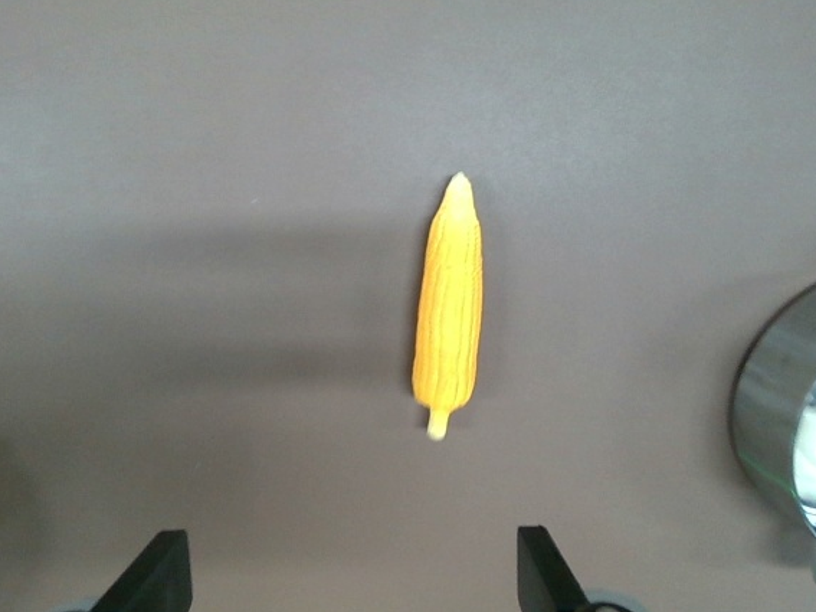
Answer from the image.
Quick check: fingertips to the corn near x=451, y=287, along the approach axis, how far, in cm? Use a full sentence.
Depth-wise, along the approach, the corn near x=451, y=287 lies in front of the fingers by 25.8 centimetres.
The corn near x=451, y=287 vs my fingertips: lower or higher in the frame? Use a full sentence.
In the frame, the corn near x=451, y=287 appears higher than the fingertips.
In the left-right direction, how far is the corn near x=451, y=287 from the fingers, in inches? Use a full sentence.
Lining my fingers up with the corn near x=451, y=287 takes a sideways move of 2.2 inches right.
